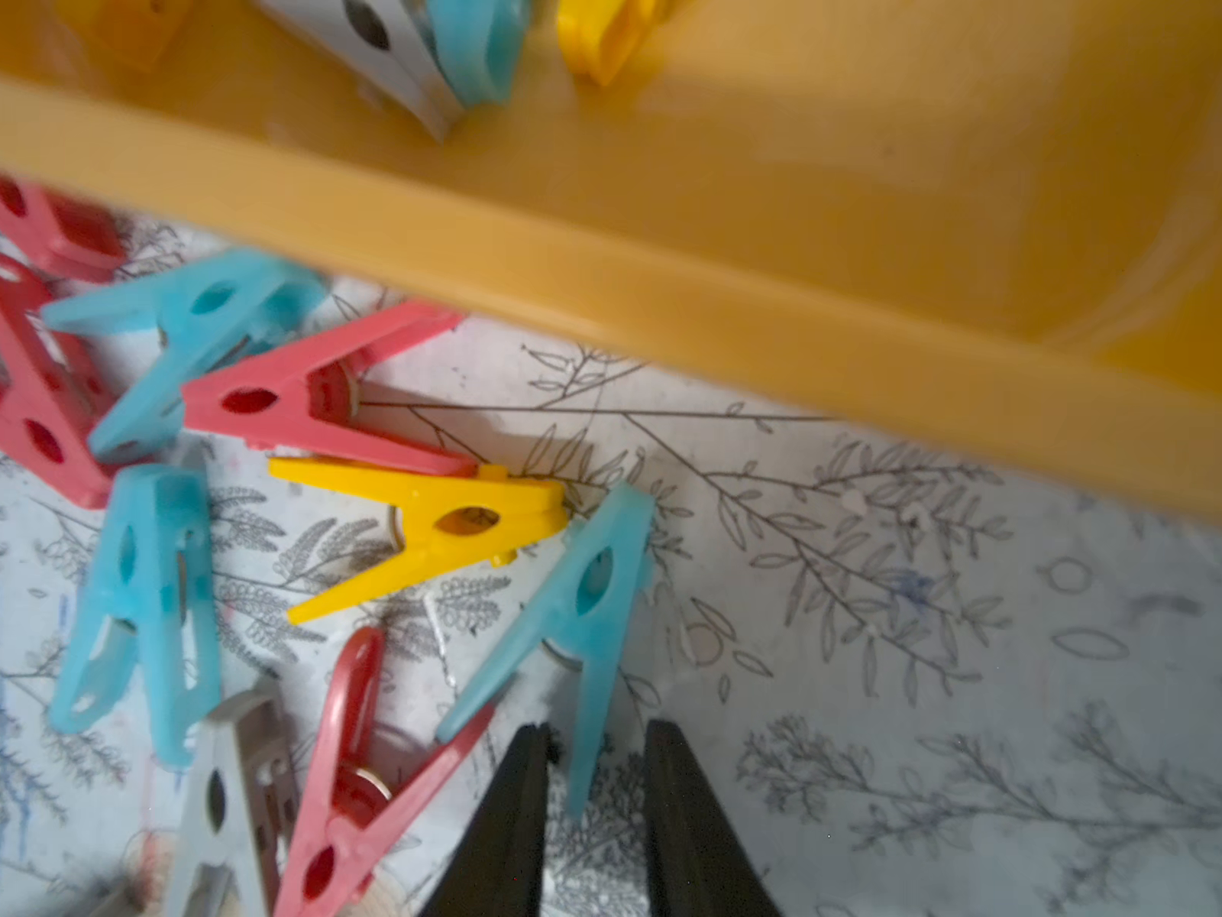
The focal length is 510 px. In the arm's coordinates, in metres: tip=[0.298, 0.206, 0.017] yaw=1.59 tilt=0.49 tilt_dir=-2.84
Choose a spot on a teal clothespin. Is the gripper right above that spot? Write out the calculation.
Teal clothespin: at (575, 604)
Spot straight below the gripper: (601, 741)
Gap right in the image ≈ -0.003 m
Gap up in the image ≈ 0.026 m
Image right, in the arm's axes = (cos(yaw), sin(yaw)) = (cos(1.59), sin(1.59)) = (-0.019, 1.000)
Image up, in the arm's axes = (-sin(yaw), cos(yaw)) = (-1.000, -0.019)
Move = gap right * image right + gap up * image up = -0.003 * (-0.019, 1.000) + 0.026 * (-1.000, -0.019) = (-0.026, -0.003) m
New position = tip + move = (0.298, 0.206) + (-0.026, -0.003) = (0.272, 0.203) m
Distance to move = sqrt((-0.026)^2 + (-0.003)^2) = 0.026 m
Lined up (within 0.02 m)? 0.026 >= 0.02, so no
